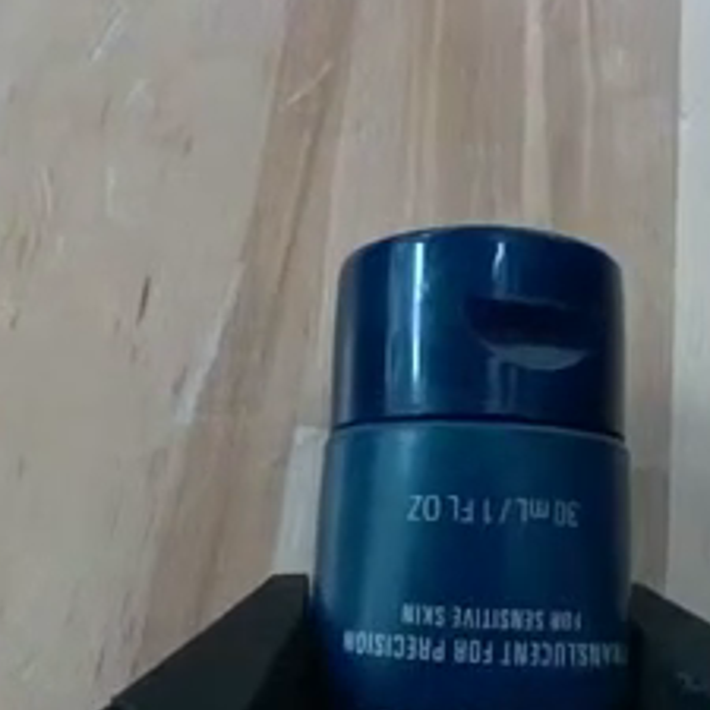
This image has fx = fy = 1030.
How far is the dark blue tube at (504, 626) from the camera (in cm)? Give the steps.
True size ~ 2.8 cm
Edges: (313, 626), (626, 626)
Size in pixels = 626 - 313 = 313 px
Depth = focal length * true size / size in pixels = 1030 * 2.8 / 313 = 9.2 cm
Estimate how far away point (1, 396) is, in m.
0.12
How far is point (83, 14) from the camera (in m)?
0.13
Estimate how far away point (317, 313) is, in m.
0.12
